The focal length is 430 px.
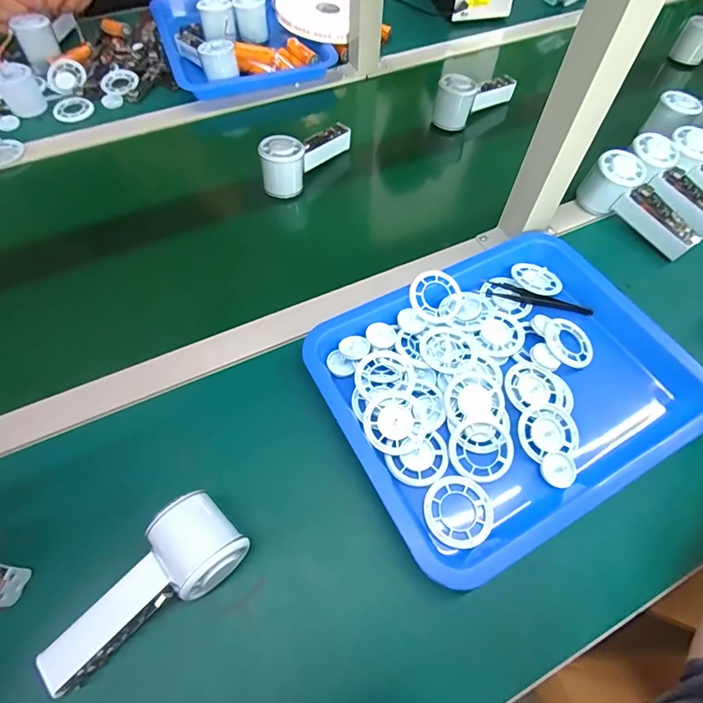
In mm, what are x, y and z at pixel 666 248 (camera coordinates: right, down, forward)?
(384, -126, 525)

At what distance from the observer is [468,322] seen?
1.498 ft

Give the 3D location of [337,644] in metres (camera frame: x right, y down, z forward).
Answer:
(-0.011, 0.231, 0.339)

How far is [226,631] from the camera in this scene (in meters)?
0.339

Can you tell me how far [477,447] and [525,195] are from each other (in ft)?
0.947

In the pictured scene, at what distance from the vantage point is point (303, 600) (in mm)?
354

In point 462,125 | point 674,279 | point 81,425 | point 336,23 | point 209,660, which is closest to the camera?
point 209,660

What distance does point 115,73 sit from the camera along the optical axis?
706 millimetres

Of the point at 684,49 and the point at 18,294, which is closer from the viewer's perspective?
the point at 18,294

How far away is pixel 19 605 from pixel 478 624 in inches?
14.18

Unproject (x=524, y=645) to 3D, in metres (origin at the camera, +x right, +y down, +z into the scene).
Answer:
(0.130, 0.221, 0.324)

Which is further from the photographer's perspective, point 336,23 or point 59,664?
point 336,23

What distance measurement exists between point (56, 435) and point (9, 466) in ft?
0.150

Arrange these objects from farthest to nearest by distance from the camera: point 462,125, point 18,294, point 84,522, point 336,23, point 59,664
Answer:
point 336,23, point 462,125, point 18,294, point 84,522, point 59,664

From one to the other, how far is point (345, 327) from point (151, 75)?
600 millimetres

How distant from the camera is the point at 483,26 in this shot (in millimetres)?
837

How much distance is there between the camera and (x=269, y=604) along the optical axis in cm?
35.1

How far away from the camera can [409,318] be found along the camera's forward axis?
454 mm

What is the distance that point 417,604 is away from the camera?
34.6 cm

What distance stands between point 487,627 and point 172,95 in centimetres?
81.6

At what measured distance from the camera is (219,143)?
2.590 ft

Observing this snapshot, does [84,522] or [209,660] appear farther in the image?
[84,522]

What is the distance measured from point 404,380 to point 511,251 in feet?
0.676
